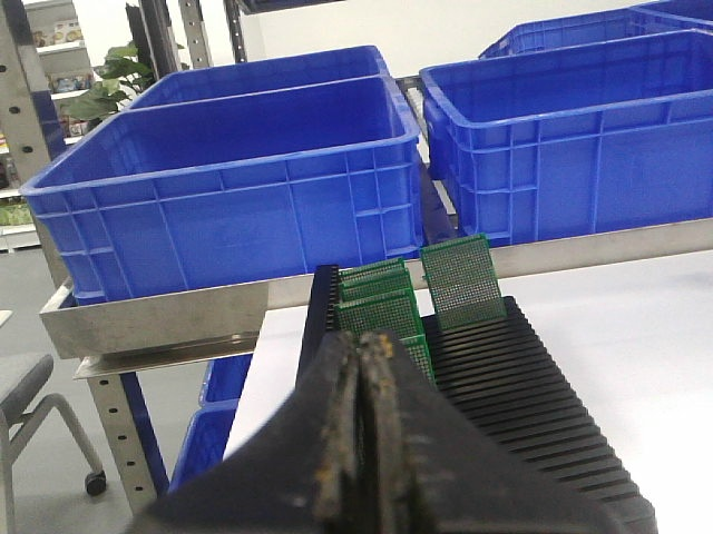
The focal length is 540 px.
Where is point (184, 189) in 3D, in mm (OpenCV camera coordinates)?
(-180, -55, 569)

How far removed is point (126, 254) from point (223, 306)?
0.119 m

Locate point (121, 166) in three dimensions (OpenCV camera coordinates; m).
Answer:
(-0.336, -0.109, 0.784)

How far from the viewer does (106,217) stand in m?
0.578

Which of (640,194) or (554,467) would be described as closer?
(554,467)

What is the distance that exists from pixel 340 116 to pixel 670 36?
1.653 feet

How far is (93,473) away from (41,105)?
3.824ft

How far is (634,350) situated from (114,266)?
1.726ft

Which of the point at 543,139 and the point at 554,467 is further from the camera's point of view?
the point at 543,139

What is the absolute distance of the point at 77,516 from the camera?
1.396 meters

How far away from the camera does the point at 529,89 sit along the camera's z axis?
841 mm

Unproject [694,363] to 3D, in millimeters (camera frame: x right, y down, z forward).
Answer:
(263, 95, 430)

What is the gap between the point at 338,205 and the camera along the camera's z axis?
23.19 inches

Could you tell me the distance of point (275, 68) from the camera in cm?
110.8

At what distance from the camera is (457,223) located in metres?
0.681

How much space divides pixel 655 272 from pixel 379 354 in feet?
1.876

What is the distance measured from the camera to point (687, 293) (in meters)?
0.534

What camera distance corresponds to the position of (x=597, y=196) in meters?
0.601

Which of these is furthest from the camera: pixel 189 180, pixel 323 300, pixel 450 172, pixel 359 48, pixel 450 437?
pixel 359 48

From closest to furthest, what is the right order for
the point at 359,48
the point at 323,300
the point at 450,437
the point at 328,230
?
the point at 450,437
the point at 323,300
the point at 328,230
the point at 359,48

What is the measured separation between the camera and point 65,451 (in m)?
1.656

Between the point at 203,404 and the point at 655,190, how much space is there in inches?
32.72

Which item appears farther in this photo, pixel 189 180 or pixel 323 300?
pixel 189 180
